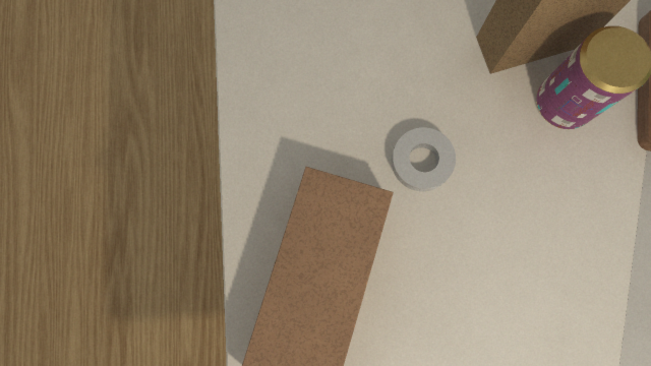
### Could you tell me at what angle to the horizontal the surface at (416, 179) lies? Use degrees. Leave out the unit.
1

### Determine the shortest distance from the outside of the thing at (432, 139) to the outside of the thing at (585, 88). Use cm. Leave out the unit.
10.9

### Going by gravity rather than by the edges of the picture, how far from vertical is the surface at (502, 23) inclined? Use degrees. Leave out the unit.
0

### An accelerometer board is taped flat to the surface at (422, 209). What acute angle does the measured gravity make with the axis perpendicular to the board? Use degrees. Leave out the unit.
0

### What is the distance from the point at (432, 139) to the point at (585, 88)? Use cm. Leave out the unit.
15.6

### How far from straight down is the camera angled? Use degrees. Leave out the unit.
11

